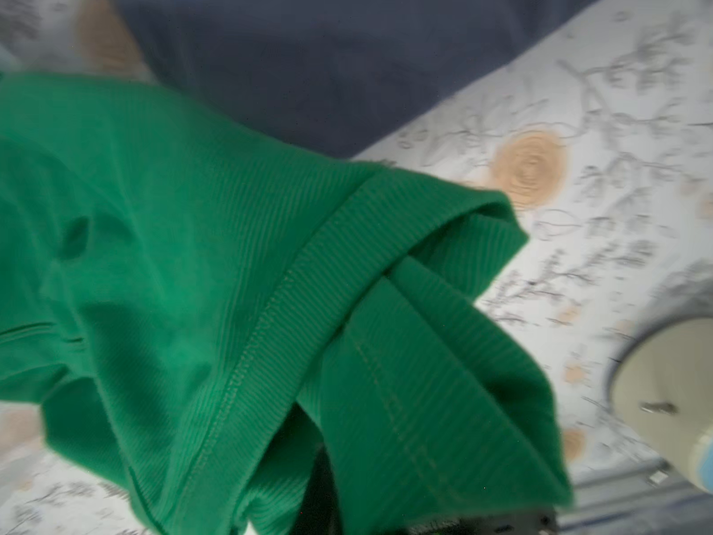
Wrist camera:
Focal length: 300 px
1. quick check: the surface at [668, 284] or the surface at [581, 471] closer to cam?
the surface at [668, 284]
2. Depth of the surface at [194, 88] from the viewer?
about 139 mm
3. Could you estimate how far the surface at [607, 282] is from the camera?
about 190 mm
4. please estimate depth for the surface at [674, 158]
about 165 mm
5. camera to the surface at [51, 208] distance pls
about 142 mm
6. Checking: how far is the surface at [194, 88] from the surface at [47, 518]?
about 353 mm
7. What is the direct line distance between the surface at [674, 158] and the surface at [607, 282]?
about 69 mm
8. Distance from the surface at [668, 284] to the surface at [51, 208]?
about 352 mm
